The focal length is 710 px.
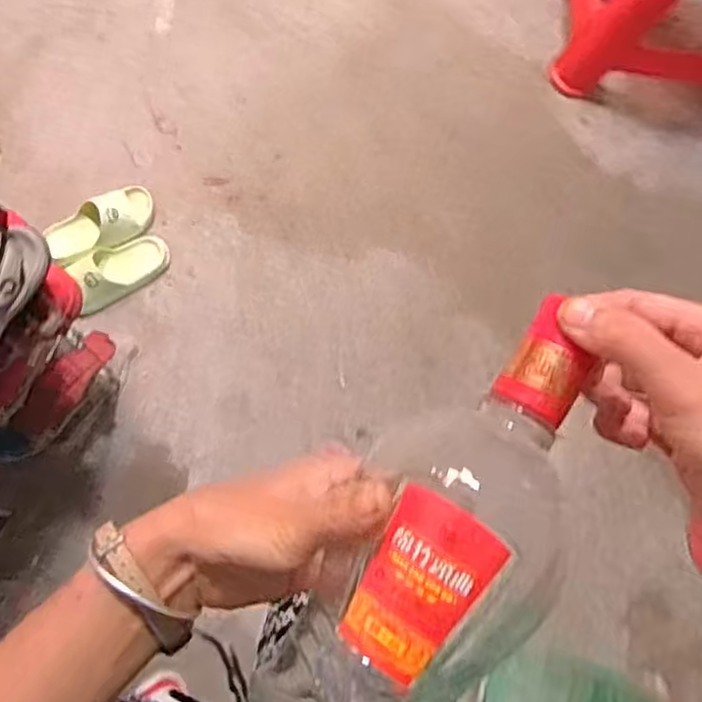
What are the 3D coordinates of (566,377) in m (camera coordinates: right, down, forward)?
(0.086, 0.008, 0.334)

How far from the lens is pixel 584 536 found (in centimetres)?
145.8

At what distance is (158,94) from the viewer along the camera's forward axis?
54.54 inches

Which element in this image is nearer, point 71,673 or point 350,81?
point 71,673

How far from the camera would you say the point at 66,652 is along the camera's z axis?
305 mm

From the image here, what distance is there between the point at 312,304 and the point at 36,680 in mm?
1126

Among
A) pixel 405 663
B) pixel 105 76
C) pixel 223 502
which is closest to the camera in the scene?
pixel 405 663

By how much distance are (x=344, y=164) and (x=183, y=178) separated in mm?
333

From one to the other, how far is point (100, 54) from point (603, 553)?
53.65 inches

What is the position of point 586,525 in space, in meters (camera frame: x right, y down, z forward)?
(0.396, 0.300, 1.460)

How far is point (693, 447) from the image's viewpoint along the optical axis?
12.25 inches

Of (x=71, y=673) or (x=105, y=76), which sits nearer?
(x=71, y=673)

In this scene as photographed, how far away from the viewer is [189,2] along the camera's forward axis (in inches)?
56.12

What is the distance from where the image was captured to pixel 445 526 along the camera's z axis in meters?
0.298

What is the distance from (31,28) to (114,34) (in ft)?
0.598

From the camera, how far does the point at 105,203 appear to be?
127.3 centimetres

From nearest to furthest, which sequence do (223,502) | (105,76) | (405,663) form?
(405,663), (223,502), (105,76)

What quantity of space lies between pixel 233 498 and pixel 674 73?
160.4 centimetres

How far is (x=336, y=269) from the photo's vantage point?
1.420m

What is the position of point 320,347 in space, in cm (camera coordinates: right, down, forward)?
(-7.1, -1.2, 138.4)

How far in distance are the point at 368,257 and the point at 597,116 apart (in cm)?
60.5

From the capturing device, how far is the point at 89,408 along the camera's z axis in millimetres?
1234
